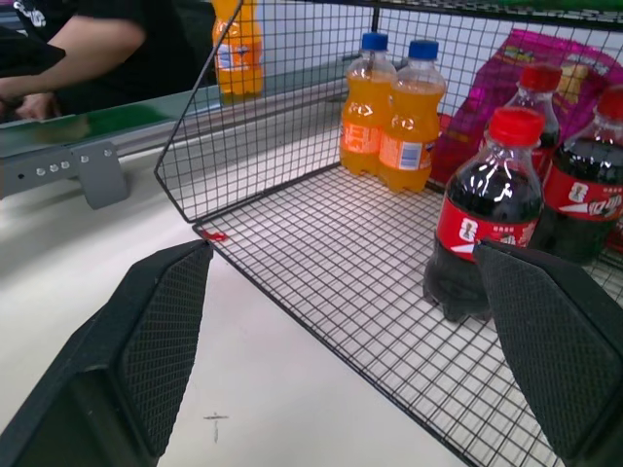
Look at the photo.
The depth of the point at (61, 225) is 39.1 centimeters.
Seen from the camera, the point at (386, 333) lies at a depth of 28.5 centimeters.
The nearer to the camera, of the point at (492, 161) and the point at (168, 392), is the point at (168, 392).
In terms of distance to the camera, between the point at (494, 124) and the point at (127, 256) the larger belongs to the point at (127, 256).
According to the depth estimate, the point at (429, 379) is 25.2 centimeters from the camera.
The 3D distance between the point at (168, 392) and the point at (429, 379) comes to 22.0 centimeters.
